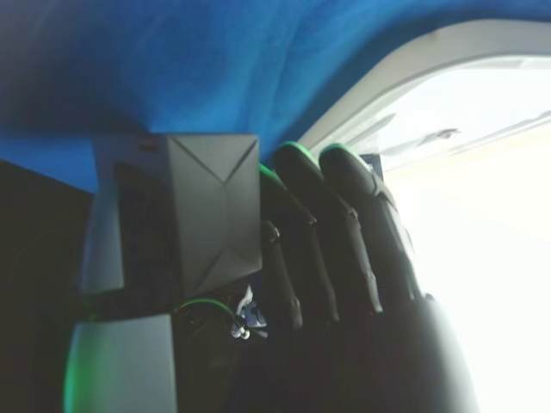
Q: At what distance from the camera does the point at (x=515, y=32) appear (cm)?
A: That's 10.8 centimeters.
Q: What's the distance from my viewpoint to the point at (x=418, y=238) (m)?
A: Roughly 0.456 meters from the viewpoint.
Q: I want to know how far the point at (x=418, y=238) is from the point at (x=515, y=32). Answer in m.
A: ~0.388 meters
